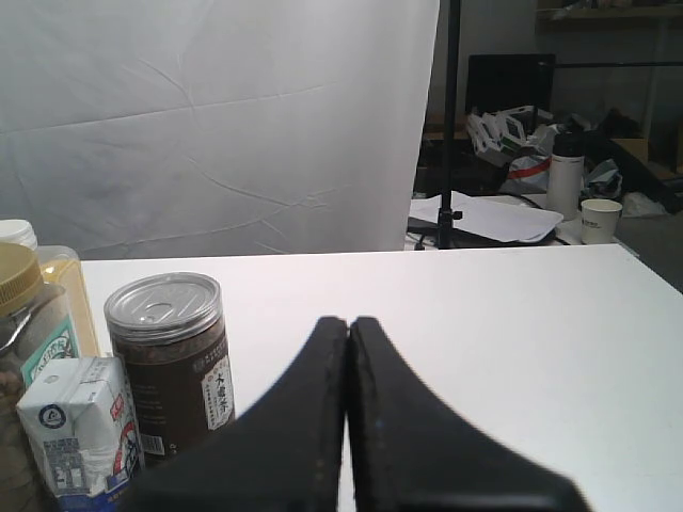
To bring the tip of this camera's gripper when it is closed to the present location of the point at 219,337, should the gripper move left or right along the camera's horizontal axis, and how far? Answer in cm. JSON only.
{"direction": "left", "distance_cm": 8.6}

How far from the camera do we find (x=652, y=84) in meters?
3.30

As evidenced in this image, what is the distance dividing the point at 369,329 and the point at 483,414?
0.35 meters

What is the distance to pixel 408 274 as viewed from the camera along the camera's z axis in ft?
2.12

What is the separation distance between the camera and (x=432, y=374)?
1.524 ft

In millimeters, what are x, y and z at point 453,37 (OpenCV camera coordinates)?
(198, -347, 933)

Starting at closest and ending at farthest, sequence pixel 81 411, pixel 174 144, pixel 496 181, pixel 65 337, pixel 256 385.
1. pixel 81 411
2. pixel 65 337
3. pixel 256 385
4. pixel 174 144
5. pixel 496 181

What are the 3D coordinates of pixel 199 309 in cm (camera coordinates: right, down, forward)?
(-9.4, 5.0, 35.1)

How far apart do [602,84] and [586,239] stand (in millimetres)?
2660

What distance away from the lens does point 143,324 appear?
0.33 metres

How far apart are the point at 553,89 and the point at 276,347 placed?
3.35m

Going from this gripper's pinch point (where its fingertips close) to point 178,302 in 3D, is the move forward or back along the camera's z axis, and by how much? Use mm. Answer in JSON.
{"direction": "forward", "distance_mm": 241}

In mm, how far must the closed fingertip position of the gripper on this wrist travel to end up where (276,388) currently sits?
40

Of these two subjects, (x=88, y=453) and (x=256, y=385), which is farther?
(x=256, y=385)

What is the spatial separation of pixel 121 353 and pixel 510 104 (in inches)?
135.83

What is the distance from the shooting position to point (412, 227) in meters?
1.11

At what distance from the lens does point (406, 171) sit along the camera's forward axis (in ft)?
3.40

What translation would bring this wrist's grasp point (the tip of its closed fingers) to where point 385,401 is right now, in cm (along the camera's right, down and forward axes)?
(0.5, -0.8, -4.1)

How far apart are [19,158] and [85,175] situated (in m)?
0.12

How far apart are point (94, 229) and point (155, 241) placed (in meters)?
0.12

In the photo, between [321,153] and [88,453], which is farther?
[321,153]

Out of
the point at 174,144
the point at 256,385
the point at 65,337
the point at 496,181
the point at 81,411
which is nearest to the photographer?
the point at 81,411

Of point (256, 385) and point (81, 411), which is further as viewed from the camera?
point (256, 385)

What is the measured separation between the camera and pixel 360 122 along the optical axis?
100.2 cm

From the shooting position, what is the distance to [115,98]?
98.1 cm

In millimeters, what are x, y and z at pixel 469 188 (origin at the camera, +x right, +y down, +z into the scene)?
(729, -261, 2985)

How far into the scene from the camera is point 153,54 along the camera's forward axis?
3.119ft
